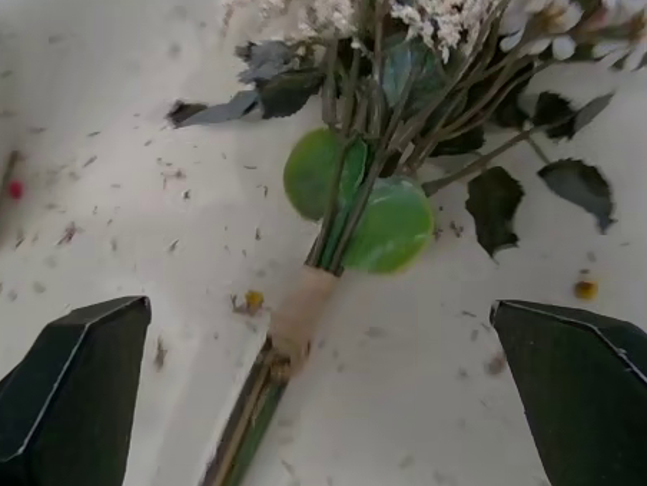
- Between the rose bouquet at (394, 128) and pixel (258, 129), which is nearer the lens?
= rose bouquet at (394, 128)
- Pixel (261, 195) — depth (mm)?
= 206
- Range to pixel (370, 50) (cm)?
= 17.2
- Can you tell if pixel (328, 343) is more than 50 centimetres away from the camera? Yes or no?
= No.
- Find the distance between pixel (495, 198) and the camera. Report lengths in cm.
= 20.7
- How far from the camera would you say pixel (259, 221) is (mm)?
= 202
